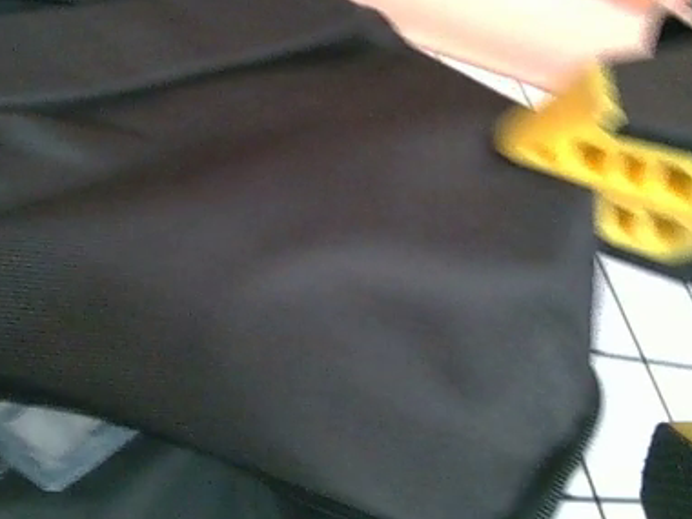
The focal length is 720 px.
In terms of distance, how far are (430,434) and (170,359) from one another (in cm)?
7.6

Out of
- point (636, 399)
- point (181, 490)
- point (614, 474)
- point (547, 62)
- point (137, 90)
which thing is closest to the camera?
point (137, 90)

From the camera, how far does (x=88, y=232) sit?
0.20m

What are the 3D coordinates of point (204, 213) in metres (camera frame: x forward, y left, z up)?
(0.202, 0.040, 0.013)

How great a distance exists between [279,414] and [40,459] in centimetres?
12.4

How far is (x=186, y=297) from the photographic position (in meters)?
0.19

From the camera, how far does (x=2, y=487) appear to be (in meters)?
0.27

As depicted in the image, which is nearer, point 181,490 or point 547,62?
point 181,490

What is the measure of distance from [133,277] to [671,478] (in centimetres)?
14.0

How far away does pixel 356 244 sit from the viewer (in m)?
0.20

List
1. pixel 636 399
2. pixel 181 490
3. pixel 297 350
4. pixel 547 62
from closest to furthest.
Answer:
pixel 297 350
pixel 181 490
pixel 636 399
pixel 547 62

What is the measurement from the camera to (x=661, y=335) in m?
0.58

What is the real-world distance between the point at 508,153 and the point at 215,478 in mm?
188

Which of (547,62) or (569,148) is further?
(547,62)

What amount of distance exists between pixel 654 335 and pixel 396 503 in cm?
43.2

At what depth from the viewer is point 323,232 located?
20.4 centimetres

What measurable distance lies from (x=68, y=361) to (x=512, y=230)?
0.13m

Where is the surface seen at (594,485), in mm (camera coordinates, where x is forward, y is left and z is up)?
(456, -147, -134)

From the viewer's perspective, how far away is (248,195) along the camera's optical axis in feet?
0.68

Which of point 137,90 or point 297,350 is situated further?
point 137,90

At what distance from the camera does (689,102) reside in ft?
0.68

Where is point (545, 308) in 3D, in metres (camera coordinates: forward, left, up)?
(0.215, -0.057, -0.014)

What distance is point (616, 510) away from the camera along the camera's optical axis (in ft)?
1.49
